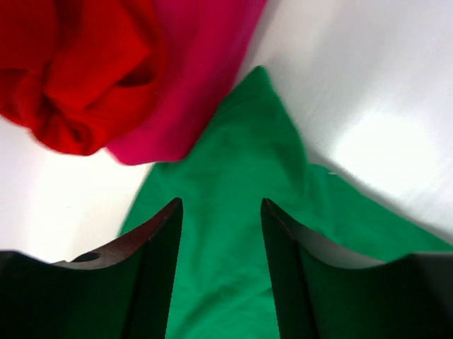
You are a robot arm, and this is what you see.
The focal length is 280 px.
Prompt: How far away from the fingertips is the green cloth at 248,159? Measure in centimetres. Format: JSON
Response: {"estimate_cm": 5.9}

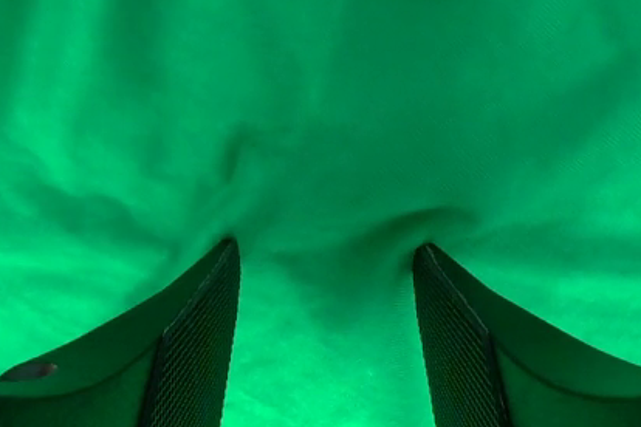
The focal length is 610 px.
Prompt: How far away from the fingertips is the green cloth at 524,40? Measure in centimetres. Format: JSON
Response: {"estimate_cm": 6.8}

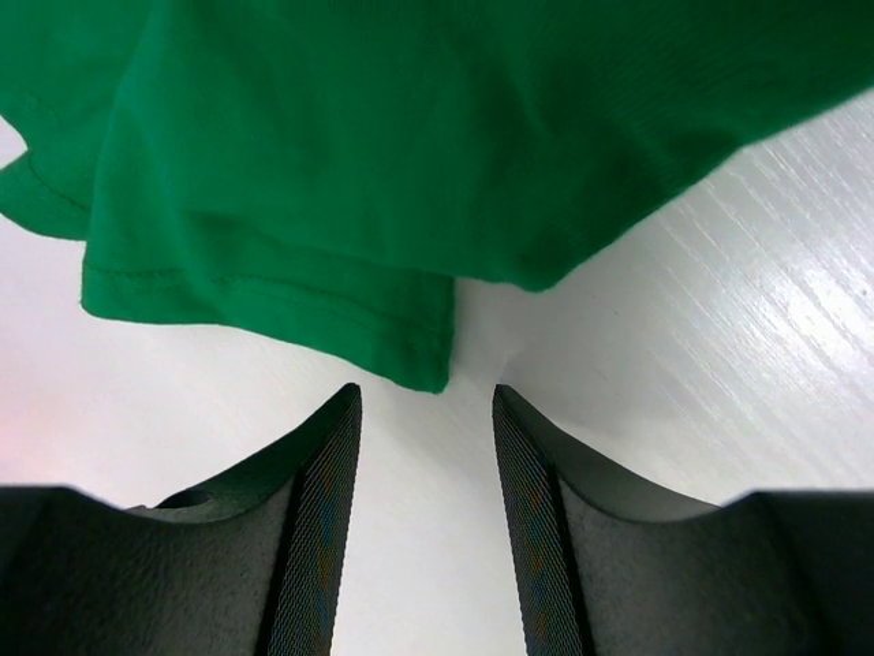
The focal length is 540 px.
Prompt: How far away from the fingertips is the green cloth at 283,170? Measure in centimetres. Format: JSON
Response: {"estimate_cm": 7.0}

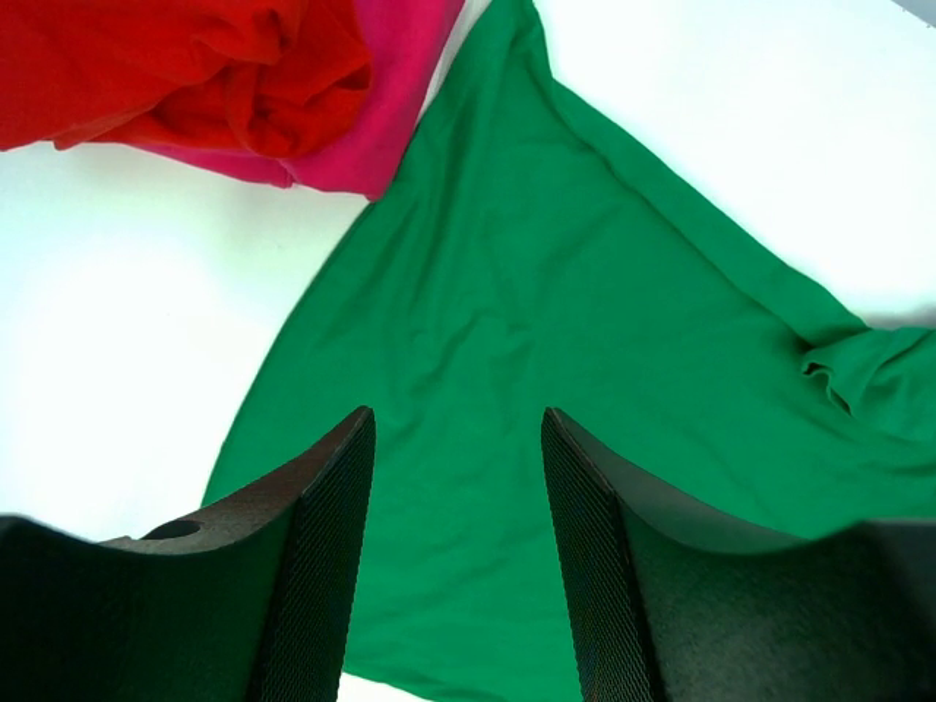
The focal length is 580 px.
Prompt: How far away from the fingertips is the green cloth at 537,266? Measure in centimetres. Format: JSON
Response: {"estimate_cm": 27.1}

